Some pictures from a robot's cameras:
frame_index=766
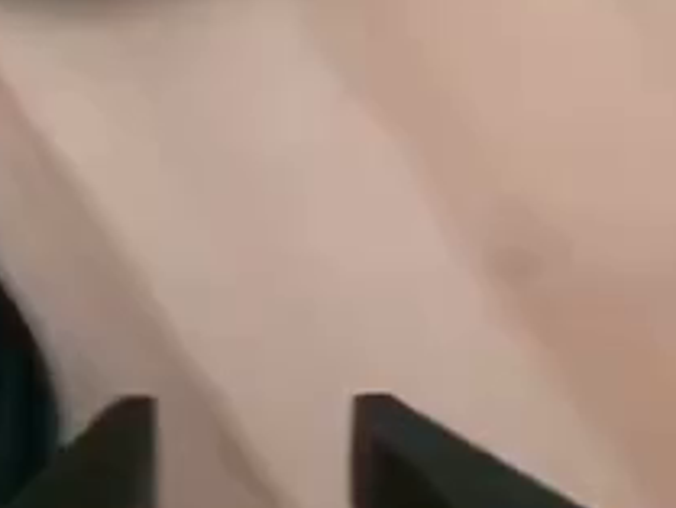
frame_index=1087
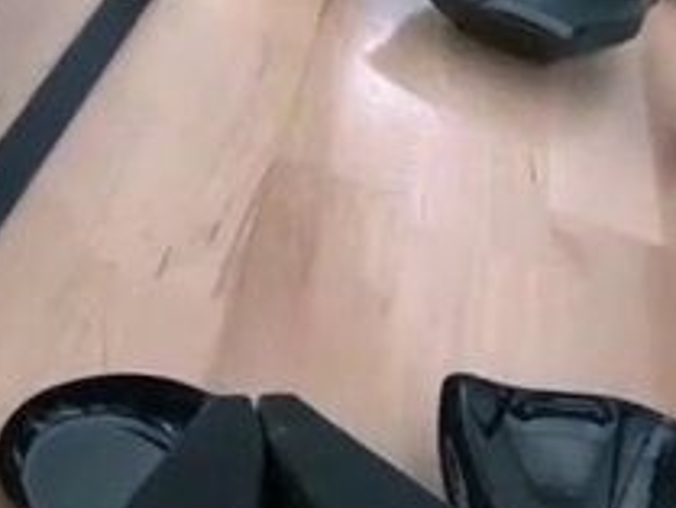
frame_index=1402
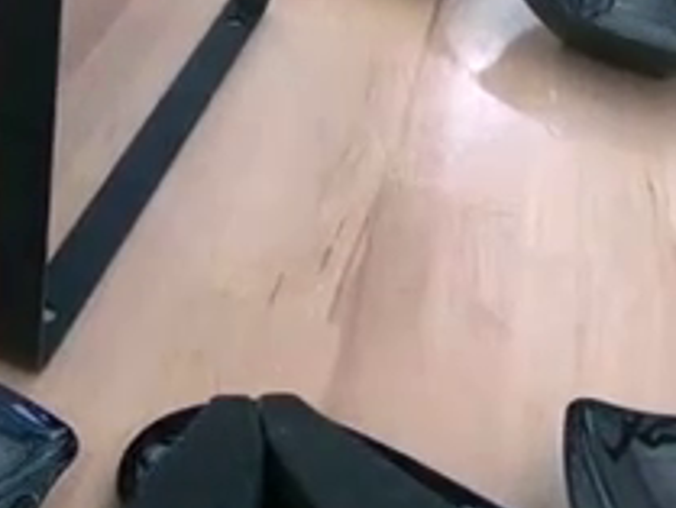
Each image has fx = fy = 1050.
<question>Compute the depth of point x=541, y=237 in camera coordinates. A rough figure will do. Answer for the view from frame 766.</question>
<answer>175mm</answer>
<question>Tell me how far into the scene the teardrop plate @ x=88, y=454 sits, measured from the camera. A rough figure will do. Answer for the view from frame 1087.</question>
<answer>229mm</answer>
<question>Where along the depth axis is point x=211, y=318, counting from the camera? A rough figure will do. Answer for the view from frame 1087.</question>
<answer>284mm</answer>
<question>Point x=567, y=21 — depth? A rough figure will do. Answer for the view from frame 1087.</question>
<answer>434mm</answer>
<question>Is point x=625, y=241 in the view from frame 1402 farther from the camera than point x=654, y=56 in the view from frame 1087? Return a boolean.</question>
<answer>False</answer>
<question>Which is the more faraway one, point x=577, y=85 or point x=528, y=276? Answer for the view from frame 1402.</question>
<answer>Point x=577, y=85</answer>
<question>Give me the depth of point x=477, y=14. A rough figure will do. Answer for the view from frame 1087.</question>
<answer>428mm</answer>
